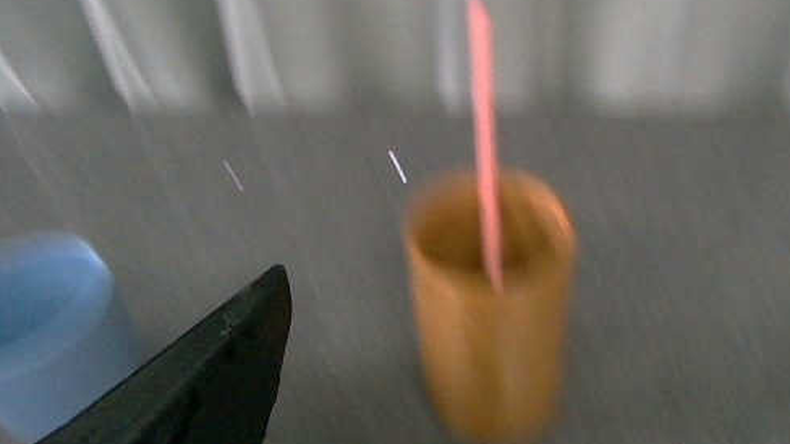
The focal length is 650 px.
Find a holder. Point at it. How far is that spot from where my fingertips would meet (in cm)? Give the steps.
Where the fingertips would meet: at (542, 284), depth ≈ 10.0 cm
Holder: at (488, 302), depth ≈ 28.7 cm
Ahead = object depth − fingertip depth = 28.7 − 10.0 = 18.7 cm
Right of the fingertips ≈ -1.0 cm
Down from the fingertips ≈ 5.0 cm
Straight-line distance = √(ahead² + right² + down²) = √(18.7² + (-1.0)² + 5.0²) = 19.4 cm
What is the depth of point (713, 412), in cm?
37.4
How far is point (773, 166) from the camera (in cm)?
55.5
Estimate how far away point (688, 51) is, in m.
0.589
